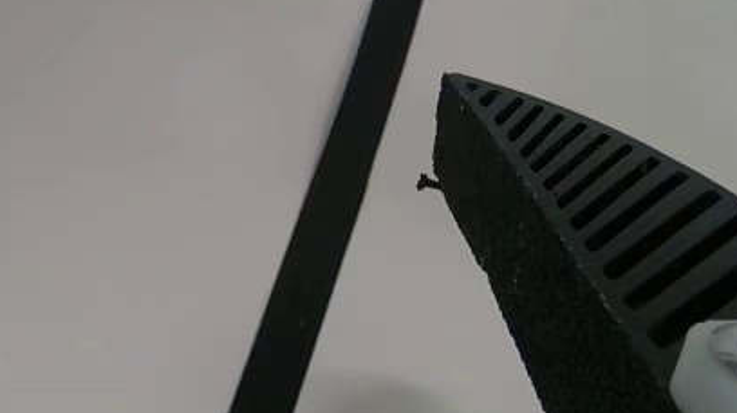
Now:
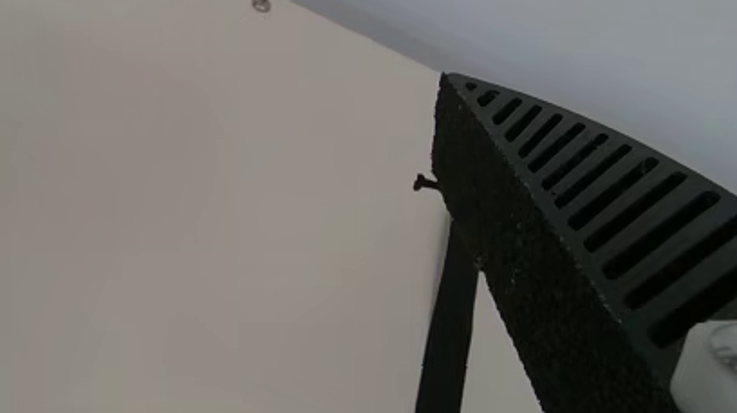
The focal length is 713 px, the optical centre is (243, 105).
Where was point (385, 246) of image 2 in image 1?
[270, 95]
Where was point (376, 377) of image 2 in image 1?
[232, 268]
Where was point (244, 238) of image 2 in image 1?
[74, 100]
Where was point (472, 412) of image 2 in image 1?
[358, 305]
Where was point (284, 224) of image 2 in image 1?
[131, 76]
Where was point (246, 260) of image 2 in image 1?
[72, 128]
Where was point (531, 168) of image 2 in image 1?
on the gripper
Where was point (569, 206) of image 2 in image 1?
on the gripper
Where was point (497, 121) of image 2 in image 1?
on the gripper
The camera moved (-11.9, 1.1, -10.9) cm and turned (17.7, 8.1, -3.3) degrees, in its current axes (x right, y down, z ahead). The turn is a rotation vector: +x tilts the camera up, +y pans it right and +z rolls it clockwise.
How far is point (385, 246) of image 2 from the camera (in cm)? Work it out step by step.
In image 1: (270, 95)
Lens distortion: small
Without the rotation = (270, 95) rotated by (-17.7, -8.1, 3.3) degrees = (161, 321)
Parallax in x = 161 − 385 = -224 px
Pixels from centre = 161 − 243 = -82 px
Depth = (focal length × move right − pixels from centre × move ahead) / parallax = (713 × (-11.9) − (-82) × (-10.9)) / (-224) = (-8484.7 − 893.8) / (-224) = -9378.5 / (-224) = 41.9 cm
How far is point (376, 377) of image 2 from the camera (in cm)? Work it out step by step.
In image 1: (232, 268)
Lens distortion: small
Without the rotation = (232, 268) rotated by (-17.7, -8.1, 3.3) degrees = (103, 527)
Parallax in x = 103 − 376 = -273 px
Pixels from centre = 103 − 243 = -140 px
Depth = (focal length × move right − pixels from centre × move ahead) / parallax = (713 × (-11.9) − (-140) × (-10.9)) / (-273) = (-8484.7 − 1526) / (-273) = -10010.7 / (-273) = 36.7 cm
